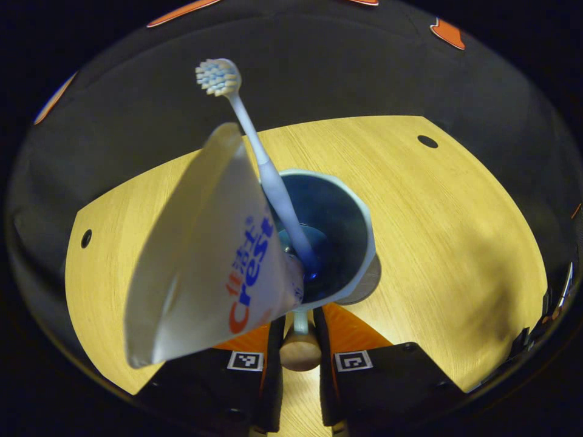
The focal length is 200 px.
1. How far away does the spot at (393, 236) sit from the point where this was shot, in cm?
~26.8 centimetres
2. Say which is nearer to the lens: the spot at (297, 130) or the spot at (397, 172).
the spot at (397, 172)
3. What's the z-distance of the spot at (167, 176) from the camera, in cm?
~36.7 centimetres
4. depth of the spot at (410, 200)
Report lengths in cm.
~30.3 centimetres
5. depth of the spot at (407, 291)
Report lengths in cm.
~22.7 centimetres
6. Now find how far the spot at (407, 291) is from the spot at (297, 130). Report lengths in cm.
~41.4 centimetres
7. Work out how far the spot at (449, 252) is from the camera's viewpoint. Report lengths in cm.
~25.6 centimetres
